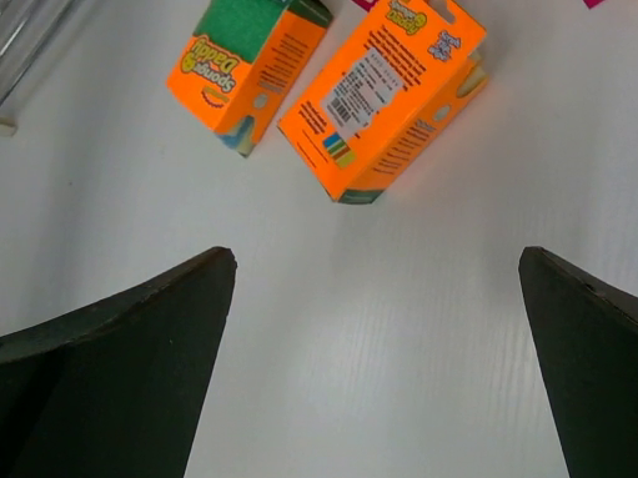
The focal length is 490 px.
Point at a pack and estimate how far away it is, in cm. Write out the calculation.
Position in the image: (407, 71)
Edges: (315, 171), (461, 9)
Apparent size = √((461 - 315)² + (171 - 9)²) = 218 px
Real size ≈ 12.7 cm
Distance from the camera = focal length · real size / apparent size = 490 · 12.7 / 218 = 28.5 cm
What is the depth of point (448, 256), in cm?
30.9
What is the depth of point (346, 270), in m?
0.34
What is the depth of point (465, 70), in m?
0.27
